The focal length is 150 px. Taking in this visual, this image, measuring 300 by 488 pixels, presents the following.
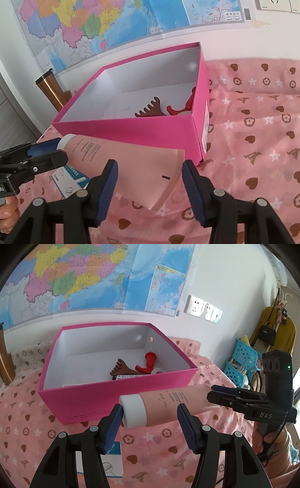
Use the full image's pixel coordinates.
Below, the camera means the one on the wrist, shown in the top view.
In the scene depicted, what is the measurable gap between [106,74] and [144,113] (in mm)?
208

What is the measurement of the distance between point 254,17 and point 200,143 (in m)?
0.310

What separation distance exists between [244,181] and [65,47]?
677mm

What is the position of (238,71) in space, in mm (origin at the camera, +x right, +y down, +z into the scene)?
(207, -120, 306)

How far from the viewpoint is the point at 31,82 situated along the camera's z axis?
840 millimetres

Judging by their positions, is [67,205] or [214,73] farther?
[214,73]

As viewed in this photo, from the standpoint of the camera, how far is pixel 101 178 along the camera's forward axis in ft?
0.291

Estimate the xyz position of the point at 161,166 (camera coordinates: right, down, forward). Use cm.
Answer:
(0.9, 3.6, 12.2)

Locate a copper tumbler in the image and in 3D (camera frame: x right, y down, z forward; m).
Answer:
(51, 90), at (-0.382, -0.124, 0.500)

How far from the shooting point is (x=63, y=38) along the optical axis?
46.4 cm

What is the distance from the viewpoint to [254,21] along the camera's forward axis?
0.228 metres

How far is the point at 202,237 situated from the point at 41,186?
0.372 m

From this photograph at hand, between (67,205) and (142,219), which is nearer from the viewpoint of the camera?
(67,205)

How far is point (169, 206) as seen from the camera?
0.607ft

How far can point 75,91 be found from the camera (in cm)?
60.0

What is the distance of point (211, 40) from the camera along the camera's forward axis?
31.2 cm

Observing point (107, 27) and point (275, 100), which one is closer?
point (275, 100)

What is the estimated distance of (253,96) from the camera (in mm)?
280
